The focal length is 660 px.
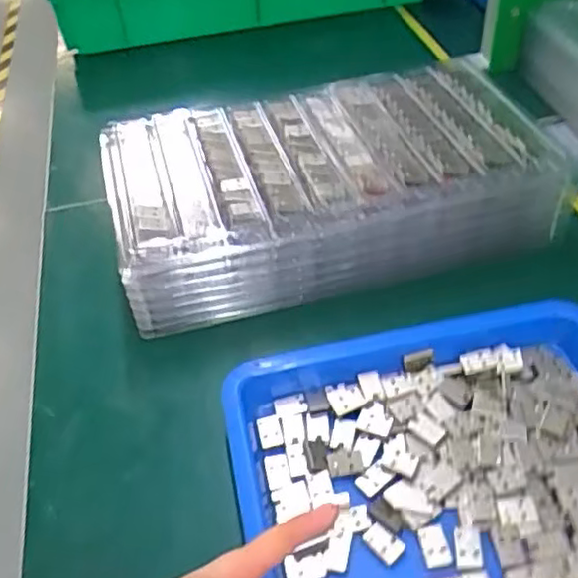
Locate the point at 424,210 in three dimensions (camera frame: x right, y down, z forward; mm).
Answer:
(85, -49, 412)

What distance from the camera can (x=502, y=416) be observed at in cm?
35.2

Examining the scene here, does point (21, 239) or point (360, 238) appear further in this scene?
point (21, 239)

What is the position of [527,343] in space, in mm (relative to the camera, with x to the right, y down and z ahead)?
(140, 32, 387)

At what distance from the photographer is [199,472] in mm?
355

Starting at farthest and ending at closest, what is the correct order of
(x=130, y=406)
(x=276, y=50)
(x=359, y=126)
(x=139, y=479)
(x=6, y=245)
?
(x=6, y=245), (x=276, y=50), (x=359, y=126), (x=130, y=406), (x=139, y=479)

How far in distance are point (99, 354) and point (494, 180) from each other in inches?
10.88

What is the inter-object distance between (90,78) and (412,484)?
619 mm

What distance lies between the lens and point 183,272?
40.0 centimetres

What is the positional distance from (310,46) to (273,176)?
36.5 centimetres

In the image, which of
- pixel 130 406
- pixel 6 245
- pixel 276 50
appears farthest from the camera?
pixel 6 245

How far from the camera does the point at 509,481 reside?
0.327 m

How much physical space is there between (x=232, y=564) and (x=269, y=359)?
12.8 cm

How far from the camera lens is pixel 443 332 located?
380 millimetres

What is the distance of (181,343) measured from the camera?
1.399ft

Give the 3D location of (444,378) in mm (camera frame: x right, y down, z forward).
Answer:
(88, 50, 373)

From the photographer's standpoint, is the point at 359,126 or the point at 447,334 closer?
the point at 447,334

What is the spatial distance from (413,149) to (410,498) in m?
0.231

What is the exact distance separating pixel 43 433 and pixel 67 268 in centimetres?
15.5

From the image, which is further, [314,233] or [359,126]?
[359,126]

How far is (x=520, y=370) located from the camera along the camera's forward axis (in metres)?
0.373

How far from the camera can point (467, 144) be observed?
1.441 feet

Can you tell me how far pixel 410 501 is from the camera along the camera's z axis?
1.065 ft
